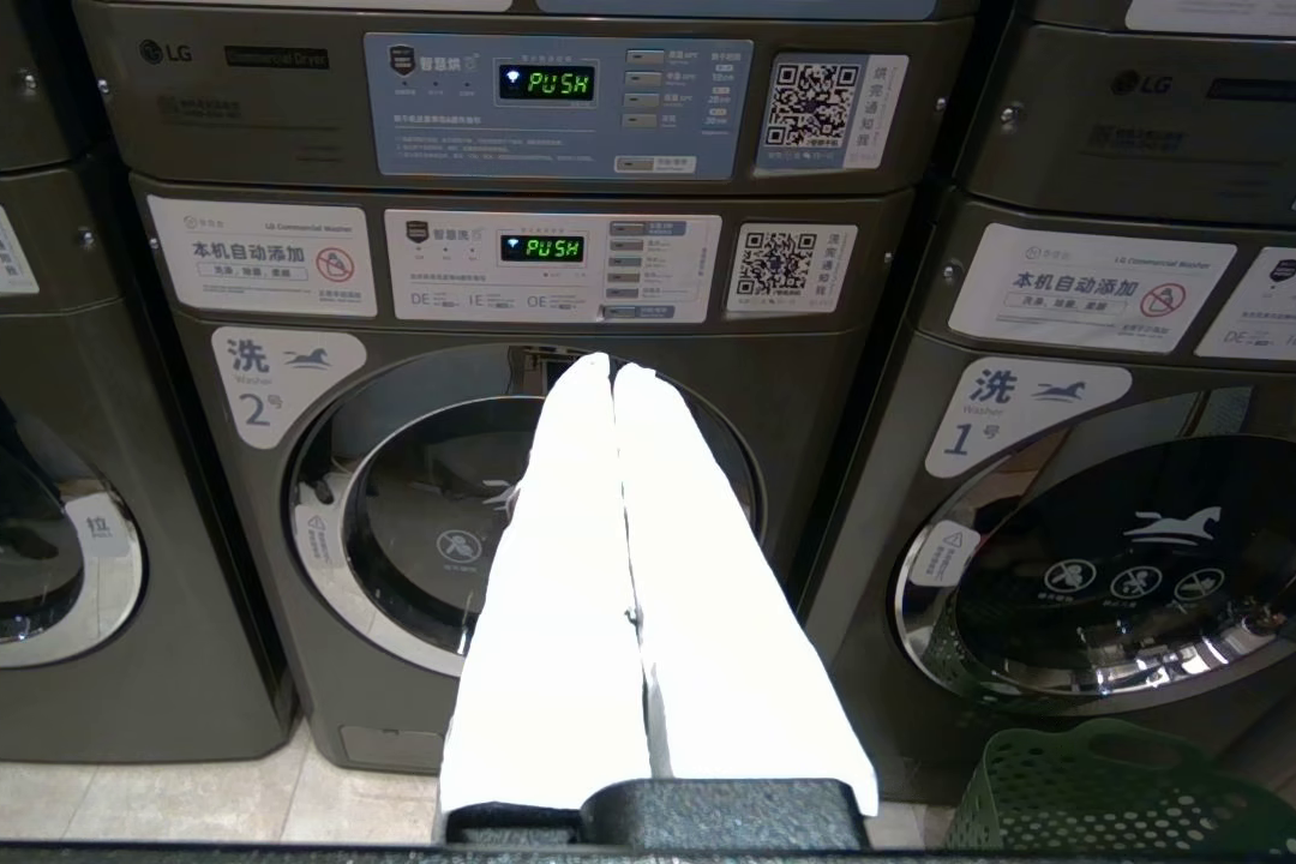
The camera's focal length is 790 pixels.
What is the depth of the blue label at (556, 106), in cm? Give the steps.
Actual size: about 28.0 cm
Edge pixels: (372, 103), (742, 111)
Size in the image = sqrt((742 - 372)^2 + (111 - 103)^2) = 370 px
Depth = focal length * actual size / size in the image = 790 * 28.0 / 370 = 59.8 cm
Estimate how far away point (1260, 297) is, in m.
0.652
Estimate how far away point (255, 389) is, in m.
0.781
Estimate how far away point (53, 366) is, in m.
0.782
